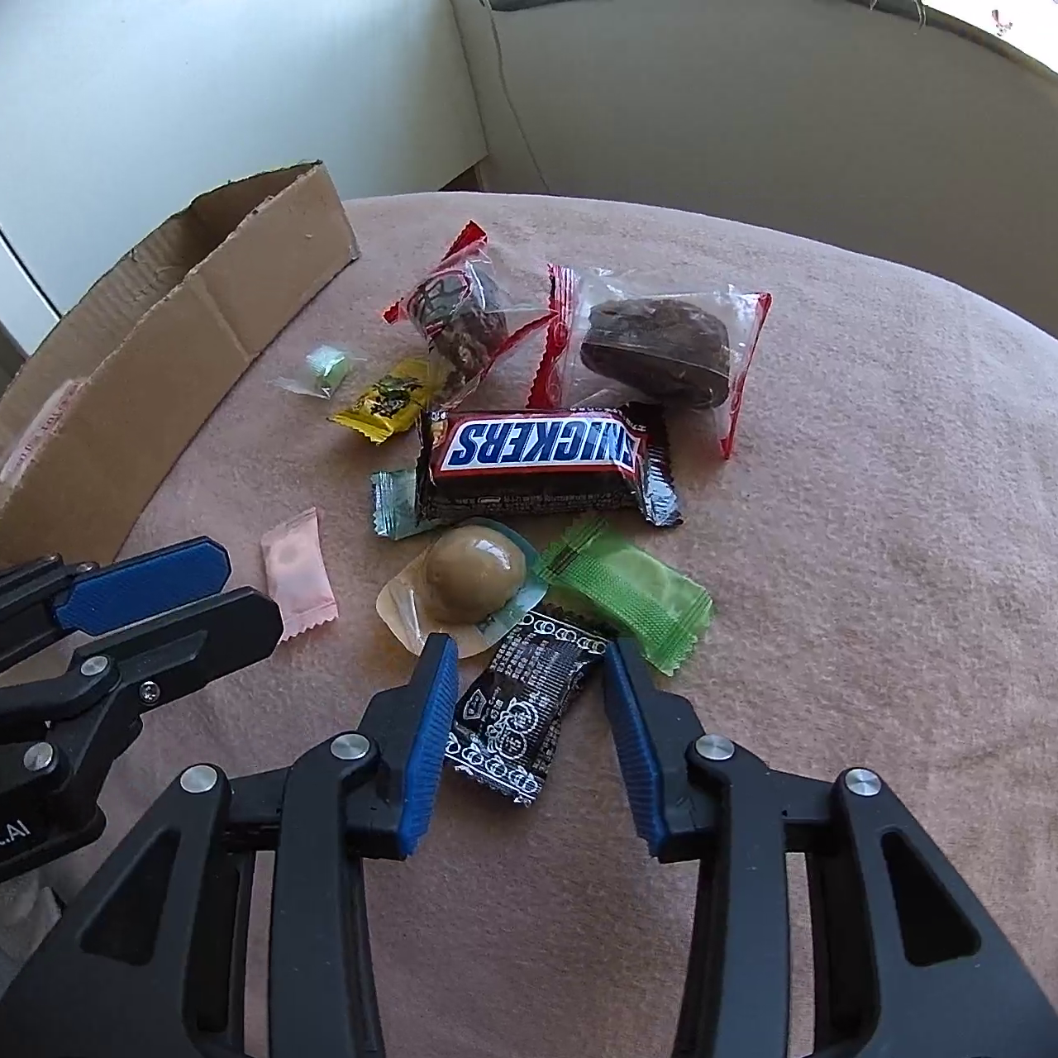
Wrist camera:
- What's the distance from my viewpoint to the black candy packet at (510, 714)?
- roughly 113 mm
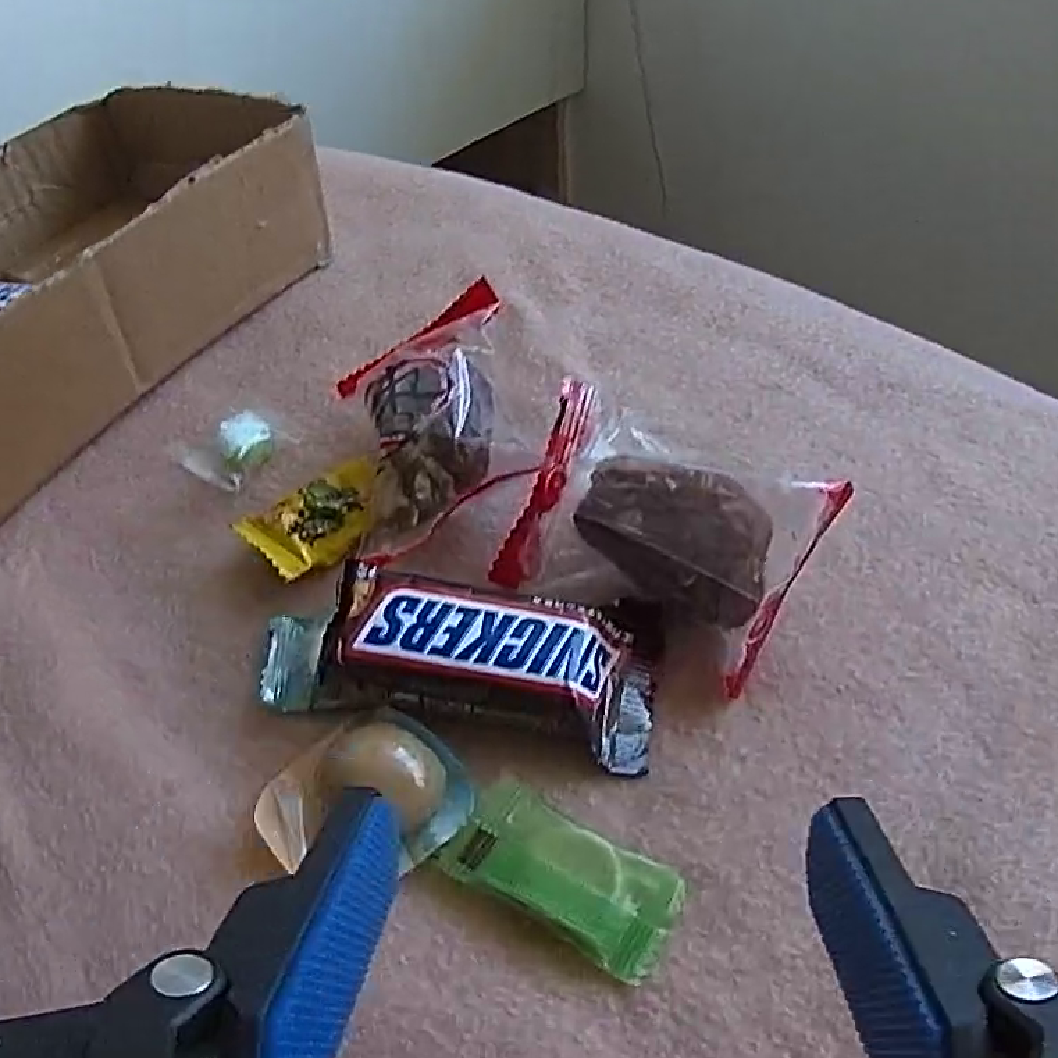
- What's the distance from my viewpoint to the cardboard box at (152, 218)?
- roughly 221 mm
